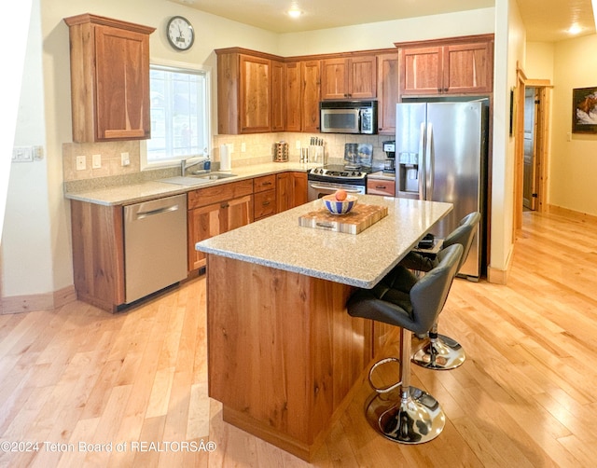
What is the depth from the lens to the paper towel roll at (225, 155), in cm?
546.5
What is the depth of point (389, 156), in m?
5.609
